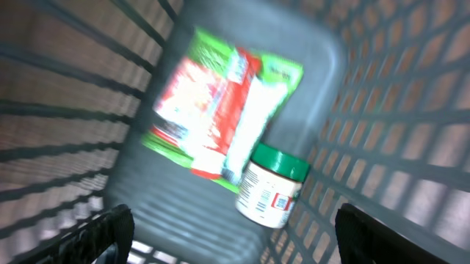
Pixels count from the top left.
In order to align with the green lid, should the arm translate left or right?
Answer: right
